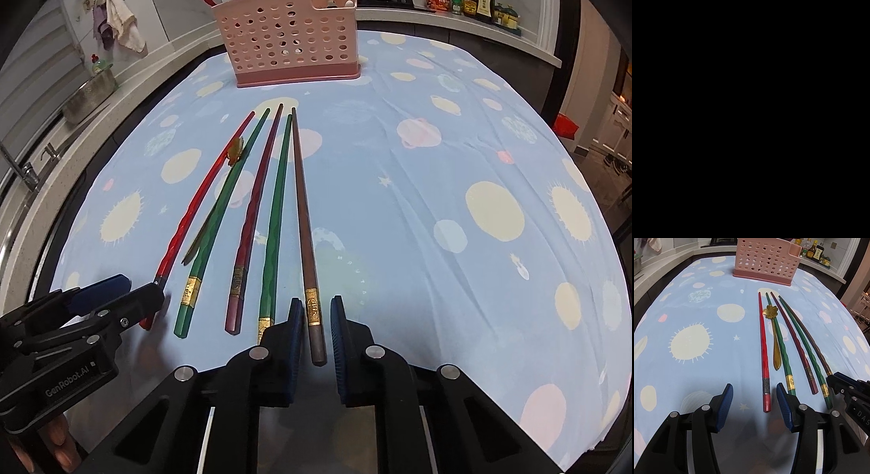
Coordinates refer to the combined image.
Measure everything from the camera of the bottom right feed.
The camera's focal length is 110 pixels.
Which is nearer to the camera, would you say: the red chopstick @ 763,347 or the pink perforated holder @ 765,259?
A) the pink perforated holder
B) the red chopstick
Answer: B
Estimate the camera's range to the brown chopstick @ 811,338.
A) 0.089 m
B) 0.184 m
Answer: B
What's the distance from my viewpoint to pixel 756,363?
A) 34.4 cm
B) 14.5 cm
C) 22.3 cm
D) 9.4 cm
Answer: B
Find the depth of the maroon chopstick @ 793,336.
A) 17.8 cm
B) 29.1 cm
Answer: A
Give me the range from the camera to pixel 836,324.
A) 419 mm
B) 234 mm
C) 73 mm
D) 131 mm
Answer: B
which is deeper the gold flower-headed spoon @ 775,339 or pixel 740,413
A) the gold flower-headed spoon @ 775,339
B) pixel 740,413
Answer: A
